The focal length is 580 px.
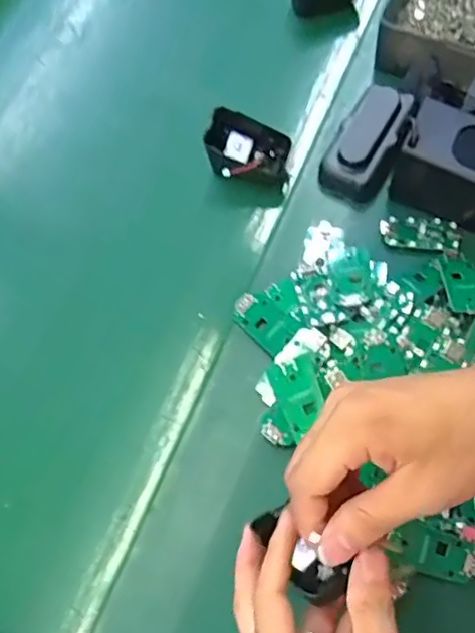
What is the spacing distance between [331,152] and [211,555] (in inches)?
12.96

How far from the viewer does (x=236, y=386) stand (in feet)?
1.433

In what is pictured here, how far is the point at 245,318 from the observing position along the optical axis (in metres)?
0.455

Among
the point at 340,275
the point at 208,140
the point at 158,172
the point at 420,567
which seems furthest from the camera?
the point at 158,172

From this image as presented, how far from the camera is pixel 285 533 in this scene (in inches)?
10.69

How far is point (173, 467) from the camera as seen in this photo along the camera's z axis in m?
0.420

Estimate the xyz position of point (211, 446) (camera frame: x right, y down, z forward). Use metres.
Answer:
(-0.018, 0.096, 0.418)

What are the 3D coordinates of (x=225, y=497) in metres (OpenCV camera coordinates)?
(-0.009, 0.129, 0.404)

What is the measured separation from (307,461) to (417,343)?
18.2 cm

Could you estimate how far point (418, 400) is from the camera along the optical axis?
10.04 inches

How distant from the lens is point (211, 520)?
15.68 inches

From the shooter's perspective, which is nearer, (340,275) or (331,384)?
(331,384)

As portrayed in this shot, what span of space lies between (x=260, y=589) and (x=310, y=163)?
0.388 meters

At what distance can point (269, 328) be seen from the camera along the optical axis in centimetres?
44.6

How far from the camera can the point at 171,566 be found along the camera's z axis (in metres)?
0.387

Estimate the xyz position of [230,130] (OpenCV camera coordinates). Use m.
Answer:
(-0.003, -0.148, 0.510)

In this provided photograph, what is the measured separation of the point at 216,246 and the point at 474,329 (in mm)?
317

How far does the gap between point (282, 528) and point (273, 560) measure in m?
0.016

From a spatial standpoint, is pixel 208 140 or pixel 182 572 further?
pixel 208 140

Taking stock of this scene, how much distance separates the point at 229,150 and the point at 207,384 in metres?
0.203

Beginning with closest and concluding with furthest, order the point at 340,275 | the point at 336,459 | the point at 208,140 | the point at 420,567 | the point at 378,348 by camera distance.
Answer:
the point at 336,459 < the point at 420,567 < the point at 378,348 < the point at 340,275 < the point at 208,140

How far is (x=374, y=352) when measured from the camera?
0.405 meters

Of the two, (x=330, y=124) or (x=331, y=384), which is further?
(x=330, y=124)
